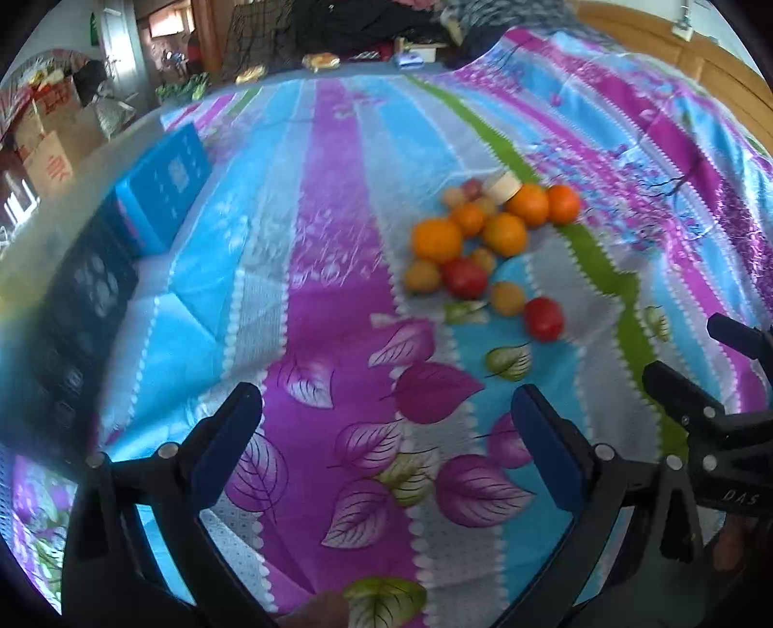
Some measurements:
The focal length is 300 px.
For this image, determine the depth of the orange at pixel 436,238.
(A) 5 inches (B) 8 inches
B
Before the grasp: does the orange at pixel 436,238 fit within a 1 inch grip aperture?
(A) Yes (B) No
B
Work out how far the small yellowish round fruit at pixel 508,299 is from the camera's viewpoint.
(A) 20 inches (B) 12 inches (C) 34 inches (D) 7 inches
D
